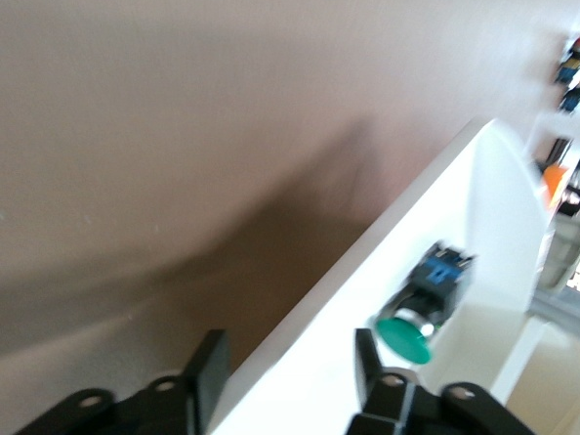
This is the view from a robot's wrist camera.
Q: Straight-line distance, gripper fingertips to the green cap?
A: Around 10.6 centimeters.
